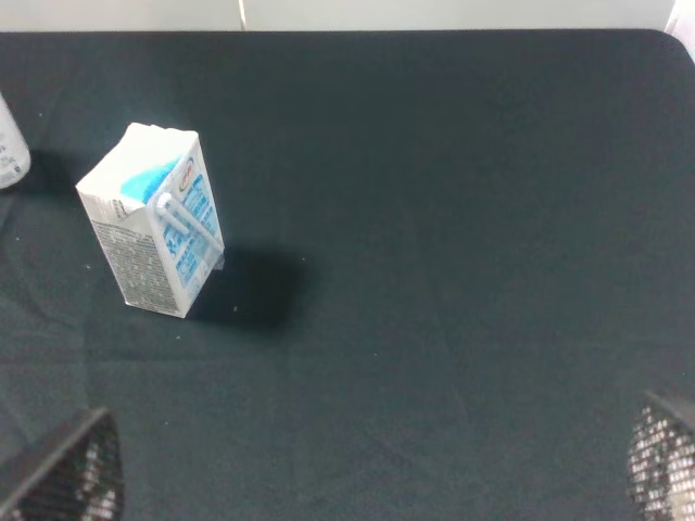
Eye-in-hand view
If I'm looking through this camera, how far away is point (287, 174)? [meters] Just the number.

0.514

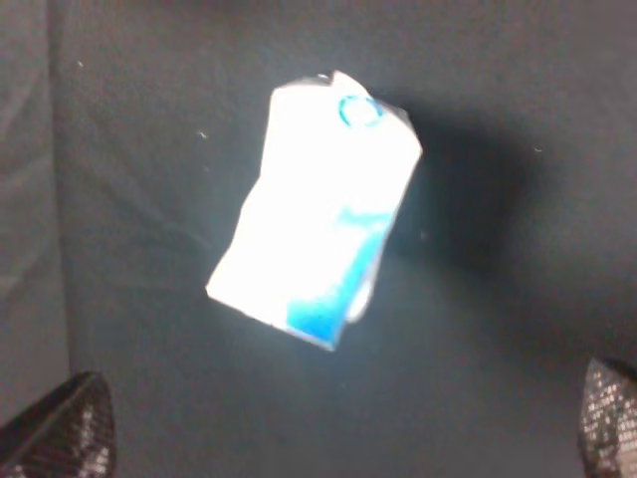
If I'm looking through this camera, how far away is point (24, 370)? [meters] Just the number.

0.304

